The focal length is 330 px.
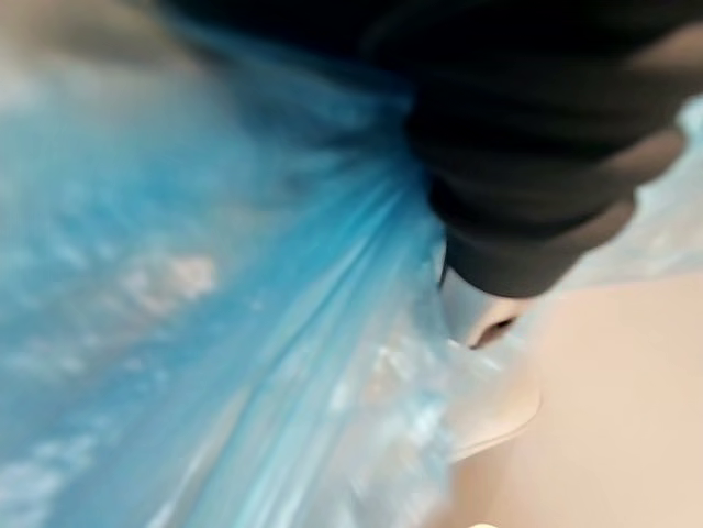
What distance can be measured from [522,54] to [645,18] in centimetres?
3.7

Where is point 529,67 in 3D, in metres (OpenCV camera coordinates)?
(0.056, -0.068, 0.110)

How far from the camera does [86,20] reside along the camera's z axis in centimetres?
18.5

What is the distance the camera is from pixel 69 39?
18.8 cm

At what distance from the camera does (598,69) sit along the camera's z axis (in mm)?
115

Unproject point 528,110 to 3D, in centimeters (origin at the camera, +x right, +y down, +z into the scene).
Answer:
(6.2, -6.1, 12.3)

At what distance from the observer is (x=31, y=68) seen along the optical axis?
190 mm

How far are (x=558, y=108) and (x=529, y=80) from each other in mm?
16

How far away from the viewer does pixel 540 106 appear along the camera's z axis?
120mm

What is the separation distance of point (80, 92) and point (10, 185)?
0.235 feet

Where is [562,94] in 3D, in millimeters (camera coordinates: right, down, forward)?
(71, -63, 117)

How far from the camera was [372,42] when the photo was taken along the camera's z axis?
130 mm

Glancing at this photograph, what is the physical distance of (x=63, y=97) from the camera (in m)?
0.198

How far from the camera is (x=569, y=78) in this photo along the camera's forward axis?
0.113 metres

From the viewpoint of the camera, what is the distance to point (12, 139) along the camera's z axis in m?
0.200
